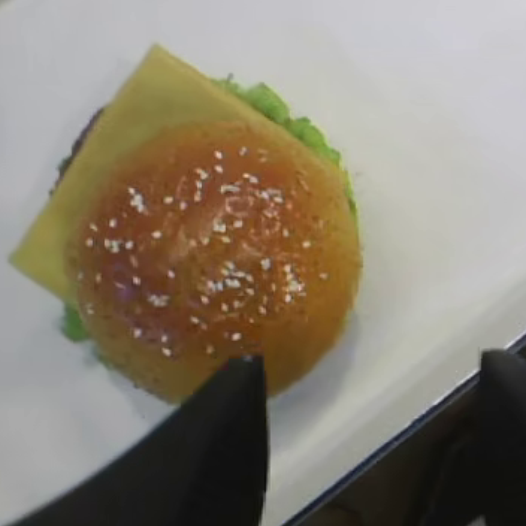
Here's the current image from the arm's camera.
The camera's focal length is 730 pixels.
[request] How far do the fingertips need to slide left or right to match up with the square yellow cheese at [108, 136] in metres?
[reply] 0.084 left
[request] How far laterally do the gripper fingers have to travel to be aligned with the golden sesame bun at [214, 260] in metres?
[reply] 0.043 left
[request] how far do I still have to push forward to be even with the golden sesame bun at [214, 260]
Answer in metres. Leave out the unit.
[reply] 0.098
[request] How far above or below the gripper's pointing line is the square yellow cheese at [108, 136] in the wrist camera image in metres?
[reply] 0.020 up
